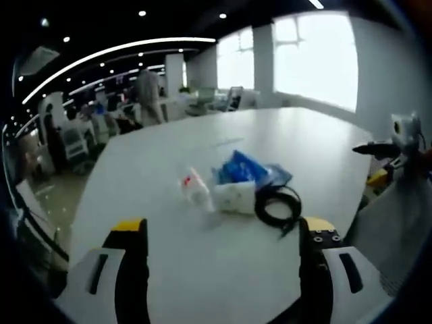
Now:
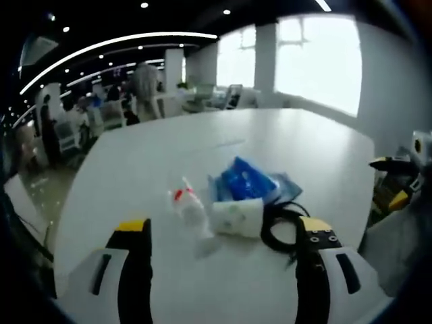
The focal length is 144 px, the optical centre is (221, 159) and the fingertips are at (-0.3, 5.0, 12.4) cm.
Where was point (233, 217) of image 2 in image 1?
[231, 195]
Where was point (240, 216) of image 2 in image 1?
[236, 194]
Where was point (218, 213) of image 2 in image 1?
[219, 193]
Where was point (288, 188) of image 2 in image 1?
[281, 176]
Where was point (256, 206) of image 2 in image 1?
[250, 186]
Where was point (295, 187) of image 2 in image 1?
[287, 175]
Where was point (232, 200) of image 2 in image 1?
[231, 182]
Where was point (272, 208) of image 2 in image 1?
[266, 191]
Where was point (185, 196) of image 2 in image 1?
[193, 181]
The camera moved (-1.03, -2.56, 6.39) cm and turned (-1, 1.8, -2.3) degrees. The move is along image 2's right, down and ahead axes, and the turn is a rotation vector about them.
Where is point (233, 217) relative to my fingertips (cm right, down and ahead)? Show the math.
In image 1: (231, 195)
Lens distortion: too large to triangulate
Depth by eye ≈ 21.3 cm
Right of the camera ≈ 1.8 cm
Down from the camera ≈ 9.0 cm
Offset = (right, down, depth) − fingertips = (1.8, 9.0, 21.3) − (-0.3, 5.0, 12.4) = (2.1, 4.0, 8.9) cm
If I closed now, would that point be between the fingertips? no
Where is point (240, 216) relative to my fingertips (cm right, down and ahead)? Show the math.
In image 1: (236, 194)
Lens distortion: too large to triangulate
Depth by eye ≈ 21.2 cm
Right of the camera ≈ 3.0 cm
Down from the camera ≈ 8.9 cm
Offset = (right, down, depth) − fingertips = (3.0, 8.9, 21.2) − (-0.3, 5.0, 12.4) = (3.3, 3.9, 8.8) cm
If I closed now, would that point be between the fingertips? no
